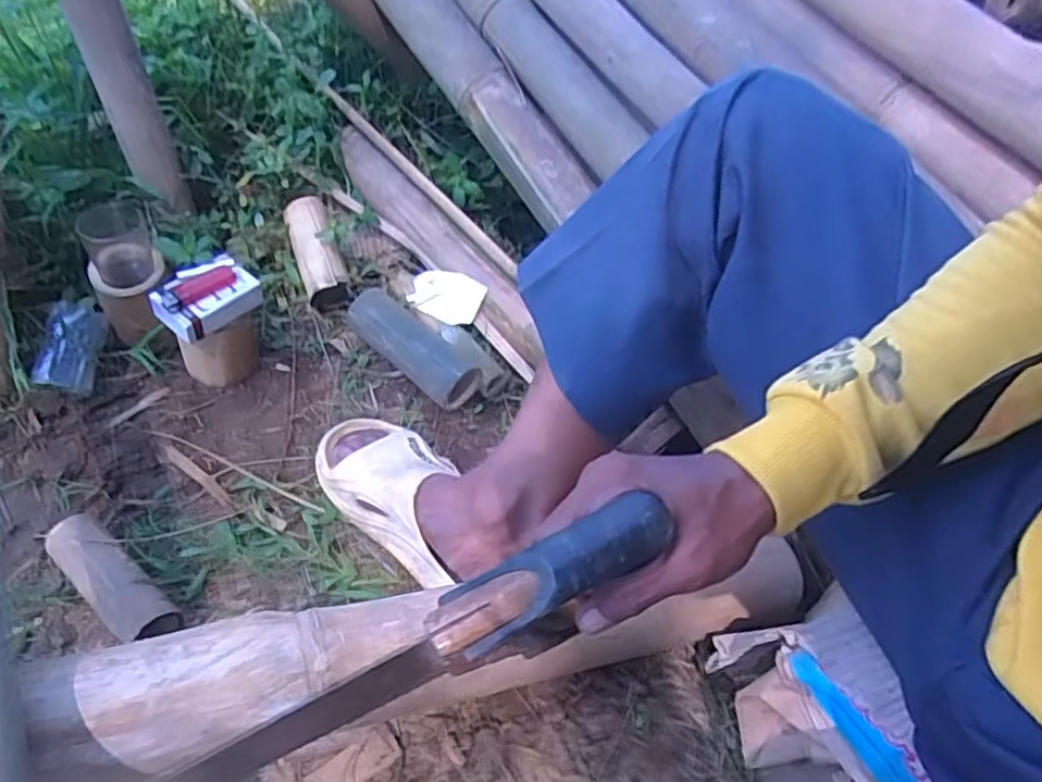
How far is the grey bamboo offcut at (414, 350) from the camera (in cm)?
79.5
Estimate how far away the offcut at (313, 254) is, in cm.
85.7
